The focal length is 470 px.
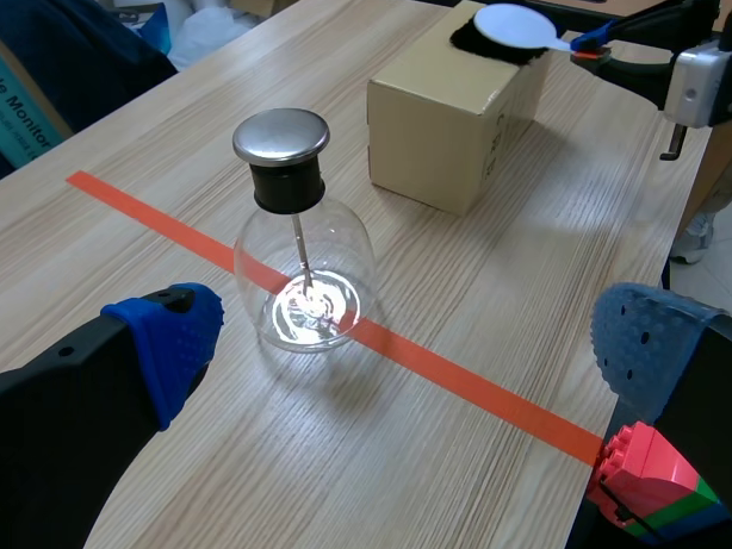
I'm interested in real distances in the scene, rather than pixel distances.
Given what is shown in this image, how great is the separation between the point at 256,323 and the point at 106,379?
0.238 metres

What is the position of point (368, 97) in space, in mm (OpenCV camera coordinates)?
(2, -142, 377)

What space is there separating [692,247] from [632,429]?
1.312 meters

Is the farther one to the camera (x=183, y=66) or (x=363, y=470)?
(x=183, y=66)

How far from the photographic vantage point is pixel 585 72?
1.796ft

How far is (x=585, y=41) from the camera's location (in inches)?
13.98

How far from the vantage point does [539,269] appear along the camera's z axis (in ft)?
1.210

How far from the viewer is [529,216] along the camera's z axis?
40.7 cm

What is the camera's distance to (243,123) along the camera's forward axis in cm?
24.3

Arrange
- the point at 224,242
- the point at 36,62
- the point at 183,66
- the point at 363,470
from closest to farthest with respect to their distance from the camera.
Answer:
1. the point at 363,470
2. the point at 224,242
3. the point at 36,62
4. the point at 183,66

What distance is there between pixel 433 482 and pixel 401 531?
0.033m

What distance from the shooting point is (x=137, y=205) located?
0.445 m

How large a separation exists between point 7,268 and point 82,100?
10.15 inches

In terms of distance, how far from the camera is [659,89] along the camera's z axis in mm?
311

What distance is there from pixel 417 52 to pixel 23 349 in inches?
15.10

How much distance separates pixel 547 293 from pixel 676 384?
281 mm

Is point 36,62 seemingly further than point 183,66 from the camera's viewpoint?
No

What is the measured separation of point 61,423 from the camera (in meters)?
0.069

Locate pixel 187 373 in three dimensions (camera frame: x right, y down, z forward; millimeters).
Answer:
(-38, 21, 99)

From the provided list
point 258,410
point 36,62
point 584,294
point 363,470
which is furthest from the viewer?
point 36,62

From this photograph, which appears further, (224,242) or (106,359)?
(224,242)

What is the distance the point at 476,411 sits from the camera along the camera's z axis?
0.299m

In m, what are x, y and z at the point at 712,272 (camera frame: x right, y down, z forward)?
(0.979, -0.007, 1.303)
